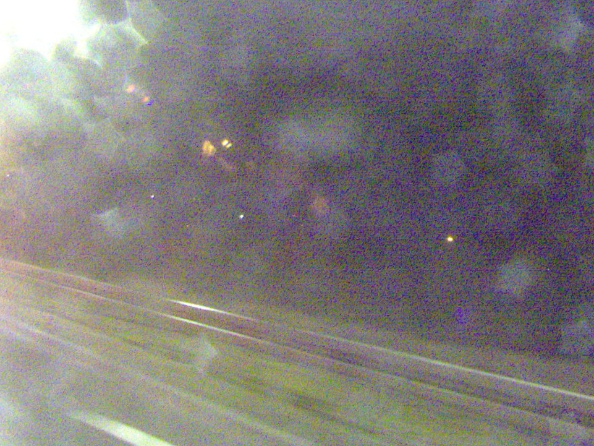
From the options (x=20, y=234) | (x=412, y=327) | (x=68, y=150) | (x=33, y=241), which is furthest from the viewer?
(x=20, y=234)

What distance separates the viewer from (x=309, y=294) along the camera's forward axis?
2029 centimetres

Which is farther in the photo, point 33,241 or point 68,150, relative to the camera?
point 33,241

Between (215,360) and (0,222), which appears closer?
(215,360)

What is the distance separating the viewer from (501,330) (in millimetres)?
15811

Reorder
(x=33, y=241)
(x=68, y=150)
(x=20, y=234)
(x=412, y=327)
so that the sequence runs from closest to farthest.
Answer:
(x=412, y=327)
(x=68, y=150)
(x=33, y=241)
(x=20, y=234)

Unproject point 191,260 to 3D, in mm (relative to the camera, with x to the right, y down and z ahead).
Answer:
(-3792, 1345, 22893)

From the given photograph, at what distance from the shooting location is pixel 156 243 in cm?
2450

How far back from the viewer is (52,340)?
8.81 meters

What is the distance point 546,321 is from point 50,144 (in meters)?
25.9

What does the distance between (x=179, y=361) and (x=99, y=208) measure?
19.8 metres

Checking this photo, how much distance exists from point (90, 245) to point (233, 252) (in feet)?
23.8

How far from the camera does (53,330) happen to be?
30.7ft

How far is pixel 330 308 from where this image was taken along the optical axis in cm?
1911

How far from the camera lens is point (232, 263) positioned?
22.8m

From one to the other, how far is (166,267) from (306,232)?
5.33m

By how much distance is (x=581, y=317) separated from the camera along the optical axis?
48.8ft

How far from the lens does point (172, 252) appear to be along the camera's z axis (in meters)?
26.7

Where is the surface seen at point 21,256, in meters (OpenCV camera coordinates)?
(-12.48, 1.55, 29.47)

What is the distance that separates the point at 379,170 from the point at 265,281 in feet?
20.3

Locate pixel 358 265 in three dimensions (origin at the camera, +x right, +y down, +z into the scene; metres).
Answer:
(2.19, 1.45, 21.26)

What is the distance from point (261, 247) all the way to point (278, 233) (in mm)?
1248
